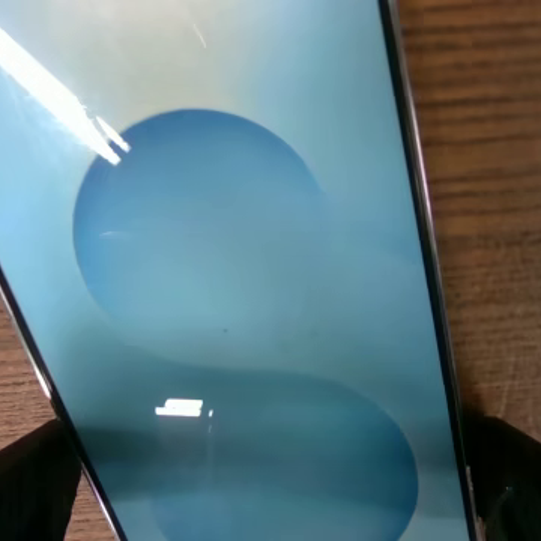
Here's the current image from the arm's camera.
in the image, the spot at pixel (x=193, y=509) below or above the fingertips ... Below.
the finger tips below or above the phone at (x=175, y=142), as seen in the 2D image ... Below.
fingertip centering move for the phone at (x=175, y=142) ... Left by 1.5 cm; up by 5.8 cm.
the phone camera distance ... 7.2 cm.
